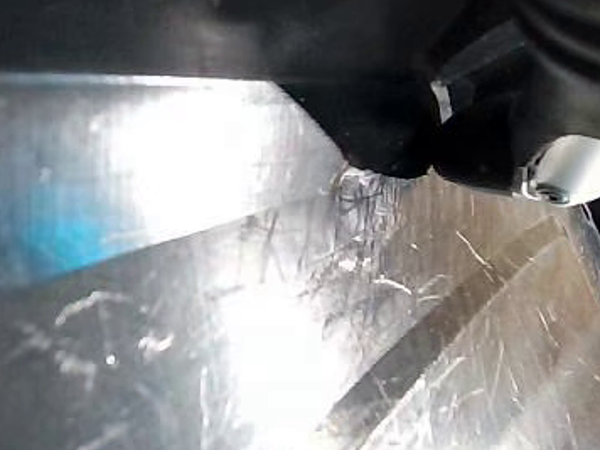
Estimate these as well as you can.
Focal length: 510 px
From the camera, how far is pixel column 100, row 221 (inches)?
3.3

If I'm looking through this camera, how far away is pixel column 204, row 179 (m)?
0.095

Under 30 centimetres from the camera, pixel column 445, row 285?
Yes.

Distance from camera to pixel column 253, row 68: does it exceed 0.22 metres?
No.

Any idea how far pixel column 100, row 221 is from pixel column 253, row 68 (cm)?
4.3

